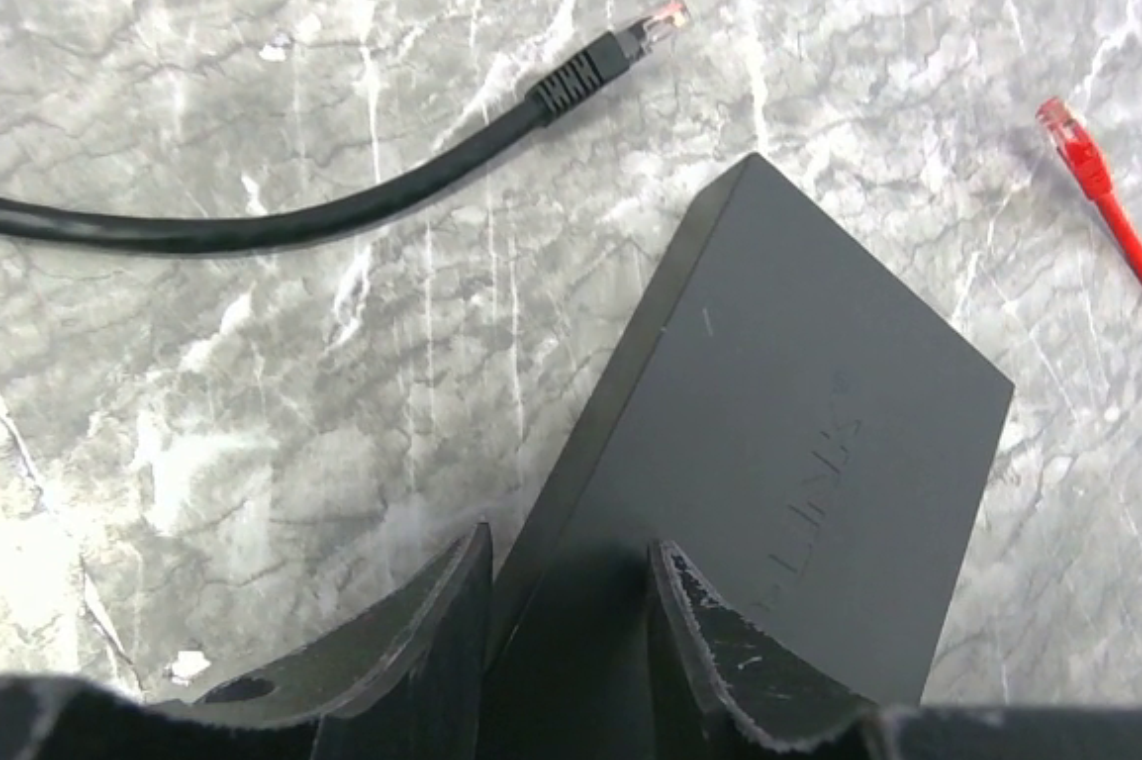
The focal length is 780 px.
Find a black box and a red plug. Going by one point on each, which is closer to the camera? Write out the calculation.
Black box: at (790, 420), depth ≈ 17.3 cm
Red plug: at (1075, 147), depth ≈ 25.8 cm
Comparison: 17.3 < 25.8
Answer: black box
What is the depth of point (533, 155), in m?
0.181
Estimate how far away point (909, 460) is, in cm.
18.8
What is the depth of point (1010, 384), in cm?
21.1
